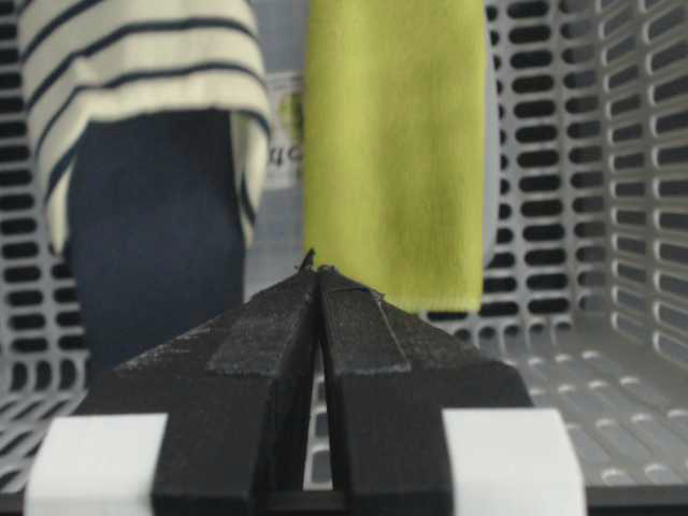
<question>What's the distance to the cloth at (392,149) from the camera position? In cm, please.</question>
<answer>30.0 centimeters.</answer>
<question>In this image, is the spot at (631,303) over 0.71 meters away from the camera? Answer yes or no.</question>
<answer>No.</answer>
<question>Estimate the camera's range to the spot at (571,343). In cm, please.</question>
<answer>39.8 centimeters.</answer>
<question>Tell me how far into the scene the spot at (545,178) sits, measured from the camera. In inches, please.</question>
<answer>15.9 inches.</answer>
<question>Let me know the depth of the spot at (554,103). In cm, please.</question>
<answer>39.7 centimeters.</answer>
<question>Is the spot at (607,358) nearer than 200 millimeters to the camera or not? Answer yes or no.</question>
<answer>No.</answer>
